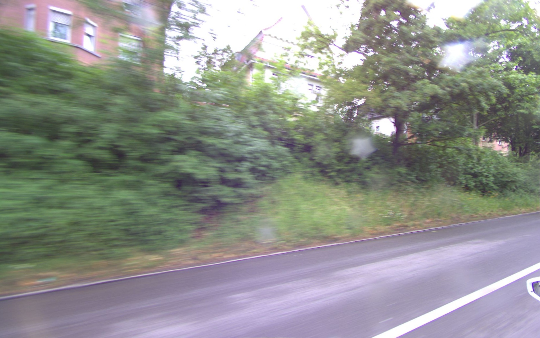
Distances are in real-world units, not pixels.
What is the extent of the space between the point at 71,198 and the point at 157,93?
2.43 metres

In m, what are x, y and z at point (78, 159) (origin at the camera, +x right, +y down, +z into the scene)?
(-4.00, -0.23, 5.70)

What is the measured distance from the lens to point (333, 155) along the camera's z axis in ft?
34.5

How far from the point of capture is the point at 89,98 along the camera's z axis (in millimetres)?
5606

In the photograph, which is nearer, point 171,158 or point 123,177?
point 123,177

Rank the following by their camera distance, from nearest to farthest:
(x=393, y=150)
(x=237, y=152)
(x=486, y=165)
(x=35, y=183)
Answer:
(x=35, y=183), (x=237, y=152), (x=393, y=150), (x=486, y=165)

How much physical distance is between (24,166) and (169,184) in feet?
8.20

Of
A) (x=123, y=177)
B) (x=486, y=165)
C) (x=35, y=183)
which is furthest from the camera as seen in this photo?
(x=486, y=165)

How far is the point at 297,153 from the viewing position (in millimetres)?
10552

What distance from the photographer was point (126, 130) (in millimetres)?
5793

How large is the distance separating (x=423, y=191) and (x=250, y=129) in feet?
27.6

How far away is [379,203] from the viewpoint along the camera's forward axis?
9.74 meters

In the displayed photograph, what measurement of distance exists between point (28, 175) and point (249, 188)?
452 cm

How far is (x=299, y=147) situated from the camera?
1095 cm

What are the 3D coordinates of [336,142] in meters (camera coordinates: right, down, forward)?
(2.55, -1.06, 10.92)

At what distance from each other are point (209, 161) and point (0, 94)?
175 inches

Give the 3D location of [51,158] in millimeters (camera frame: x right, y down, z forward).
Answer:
(-4483, -247, 5618)

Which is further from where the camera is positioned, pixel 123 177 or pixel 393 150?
pixel 393 150

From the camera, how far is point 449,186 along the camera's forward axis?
45.6 feet

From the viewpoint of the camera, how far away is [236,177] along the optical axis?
704cm

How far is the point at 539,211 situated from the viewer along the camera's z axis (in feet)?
43.4

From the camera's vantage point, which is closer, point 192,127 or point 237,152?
point 192,127

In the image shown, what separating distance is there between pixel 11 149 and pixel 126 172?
187cm
